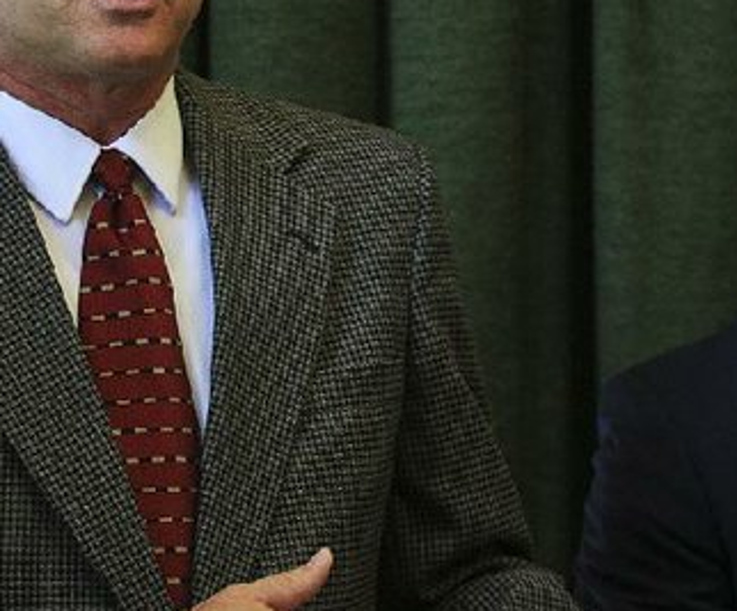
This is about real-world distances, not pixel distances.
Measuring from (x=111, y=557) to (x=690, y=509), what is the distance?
0.72 metres

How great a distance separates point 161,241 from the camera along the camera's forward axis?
1968mm

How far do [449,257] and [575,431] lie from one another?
0.70 meters

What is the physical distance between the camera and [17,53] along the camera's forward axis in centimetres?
193

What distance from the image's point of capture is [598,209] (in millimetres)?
2646

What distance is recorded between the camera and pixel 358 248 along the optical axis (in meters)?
2.00

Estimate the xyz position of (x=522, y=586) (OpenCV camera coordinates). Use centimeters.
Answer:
(13, 24, 198)

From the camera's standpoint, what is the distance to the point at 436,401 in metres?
2.00

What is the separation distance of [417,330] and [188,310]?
0.20 meters

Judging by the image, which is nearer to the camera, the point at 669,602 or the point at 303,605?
the point at 303,605

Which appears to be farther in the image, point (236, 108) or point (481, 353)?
point (481, 353)

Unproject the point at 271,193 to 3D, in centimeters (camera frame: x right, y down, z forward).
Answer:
(-8, -10, 200)

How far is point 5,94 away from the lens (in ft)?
6.42

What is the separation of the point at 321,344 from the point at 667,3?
889 mm

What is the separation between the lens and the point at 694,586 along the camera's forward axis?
2277mm

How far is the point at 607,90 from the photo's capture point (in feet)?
8.65

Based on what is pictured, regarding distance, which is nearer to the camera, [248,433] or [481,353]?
[248,433]

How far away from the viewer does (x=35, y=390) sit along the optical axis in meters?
1.82

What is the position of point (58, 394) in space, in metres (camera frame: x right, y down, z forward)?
(-0.24, 0.07, 1.83)

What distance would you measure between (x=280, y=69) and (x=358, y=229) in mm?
549

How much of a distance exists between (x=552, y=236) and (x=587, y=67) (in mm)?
208
